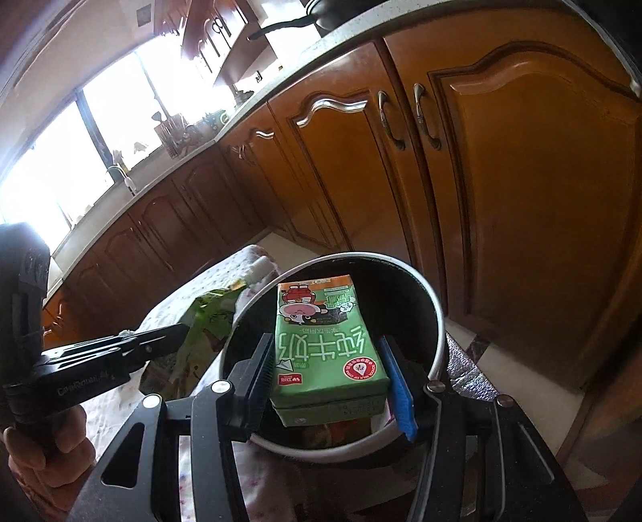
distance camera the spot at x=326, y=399 Measured from the camera, the spot at x=326, y=399 is 9.4 centimetres away.
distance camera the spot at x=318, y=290 Measured from the camera, the spot at x=318, y=290 is 14.5 centimetres away.
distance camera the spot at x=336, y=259 Measured from the camera, the spot at x=336, y=259 is 26.3 centimetres away.
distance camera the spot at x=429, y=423 Measured from the camera, the spot at x=429, y=423 is 6.4 centimetres away.
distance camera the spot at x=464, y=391 Measured from the camera, the spot at x=464, y=391 is 34.0 centimetres away.
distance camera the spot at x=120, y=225 Measured from the camera, the spot at x=120, y=225 is 110.2 centimetres away.
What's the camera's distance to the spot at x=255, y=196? The spot at x=255, y=196 is at a depth of 136.6 centimetres.
